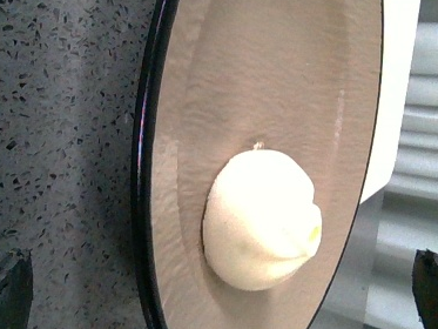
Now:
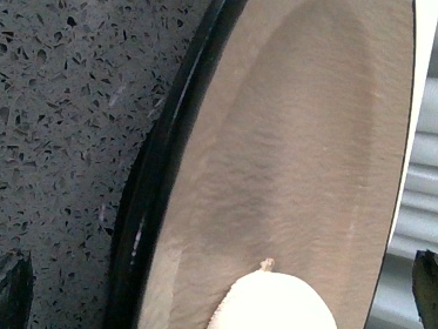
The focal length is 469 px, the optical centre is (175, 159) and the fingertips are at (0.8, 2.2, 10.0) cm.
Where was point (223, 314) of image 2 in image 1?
[222, 176]
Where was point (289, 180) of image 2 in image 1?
[274, 84]
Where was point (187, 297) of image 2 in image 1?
[191, 165]
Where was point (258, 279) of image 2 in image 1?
[249, 152]
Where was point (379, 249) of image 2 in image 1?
[363, 156]
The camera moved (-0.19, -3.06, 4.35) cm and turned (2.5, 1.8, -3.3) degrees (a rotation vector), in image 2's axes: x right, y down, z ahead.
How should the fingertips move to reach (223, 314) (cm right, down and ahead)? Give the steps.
Match in image 1: (222, 176)
Lens distortion: small
With the camera's turn undone = (222, 176) rotated by (-2.5, -1.8, 3.3) degrees = (206, 199)
Shift in y = 199 − 314 = -115 px
Pixels from centre = 199 − 159 = 40 px
Depth = (focal length × move down − pixels from centre × move ahead) ÷ shift = (469 × (-3.06) − 40 × 4.35) ÷ (-115) = (-1435.14 − 174) ÷ (-115) = -1609.14 ÷ (-115) = 14.0 cm
Right of the camera = (x − centre x) × depth ÷ focal length = (223 − 175) × 14.0 ÷ 469 = 1.4 cm
Down from the camera = (y − centre y) × depth ÷ focal length = (314 − 159) × 14.0 ÷ 469 = 4.6 cm
Offset = (right, down, depth) − fingertips = (1.4, 4.6, 14.0) − (0.8, 2.2, 10.0) = (0.6, 2.4, 4.0) cm
Would the fingertips close on that exact spot? no
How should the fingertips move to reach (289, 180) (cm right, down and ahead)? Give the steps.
Match in image 1: (274, 84)
Lens distortion: small
With the camera's turn undone = (274, 84) rotated by (-2.5, -1.8, 3.3) degrees = (262, 111)
Shift in y = 111 − 180 = -69 px
Pixels from centre = 111 − 159 = -48 px
Depth = (focal length × move down − pixels from centre × move ahead) ÷ shift = (469 × (-3.06) − (-48) × 4.35) ÷ (-69) = (-1435.14 − (-208.8)) ÷ (-69) = -1226.34 ÷ (-69) = 17.8 cm
Right of the camera = (x − centre x) × depth ÷ focal length = (289 − 175) × 17.8 ÷ 469 = 4.3 cm
Down from the camera = (y − centre y) × depth ÷ focal length = (180 − 159) × 17.8 ÷ 469 = 0.8 cm
Offset = (right, down, depth) − fingertips = (4.3, 0.8, 17.8) − (0.8, 2.2, 10.0) = (3.5, -1.4, 7.8) cm
Would the fingertips close on that exact spot? no
